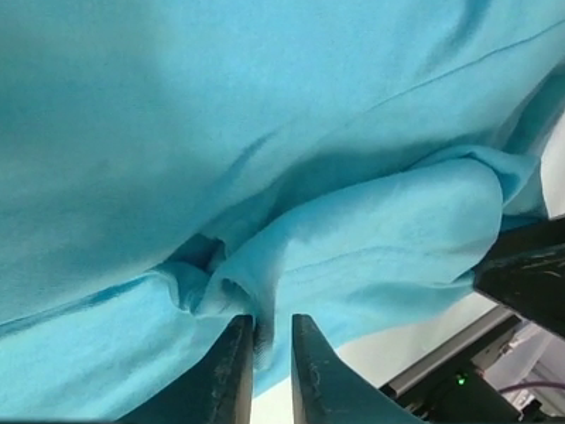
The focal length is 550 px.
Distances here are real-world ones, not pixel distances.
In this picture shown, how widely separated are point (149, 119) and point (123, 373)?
0.097 metres

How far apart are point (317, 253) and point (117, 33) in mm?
96

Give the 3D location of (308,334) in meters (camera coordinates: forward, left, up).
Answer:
(0.123, -0.006, -0.028)

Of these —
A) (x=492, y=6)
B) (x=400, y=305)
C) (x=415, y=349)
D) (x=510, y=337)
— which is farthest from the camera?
(x=510, y=337)

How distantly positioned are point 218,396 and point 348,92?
11.1 cm

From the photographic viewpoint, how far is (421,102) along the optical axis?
0.197 metres

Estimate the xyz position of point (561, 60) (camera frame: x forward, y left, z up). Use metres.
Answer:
(0.234, -0.115, 0.062)

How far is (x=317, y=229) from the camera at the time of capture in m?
0.181

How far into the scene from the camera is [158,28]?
122 millimetres

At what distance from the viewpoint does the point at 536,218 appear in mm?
288

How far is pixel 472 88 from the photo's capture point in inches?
8.15

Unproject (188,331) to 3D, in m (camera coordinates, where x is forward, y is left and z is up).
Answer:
(0.196, 0.034, -0.043)

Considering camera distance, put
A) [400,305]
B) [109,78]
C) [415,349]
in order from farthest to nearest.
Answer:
[415,349] → [400,305] → [109,78]

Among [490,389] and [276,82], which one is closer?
[276,82]

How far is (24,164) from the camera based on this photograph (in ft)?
0.396

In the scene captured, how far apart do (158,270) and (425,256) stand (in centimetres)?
12.3

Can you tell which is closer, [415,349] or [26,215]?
[26,215]

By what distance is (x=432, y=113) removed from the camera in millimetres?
204

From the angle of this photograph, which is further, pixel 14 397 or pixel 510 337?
pixel 510 337

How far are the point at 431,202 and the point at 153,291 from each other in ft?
0.367

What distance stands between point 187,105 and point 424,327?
0.963 feet

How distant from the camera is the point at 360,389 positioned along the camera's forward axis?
0.091 meters

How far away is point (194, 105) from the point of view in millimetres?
140
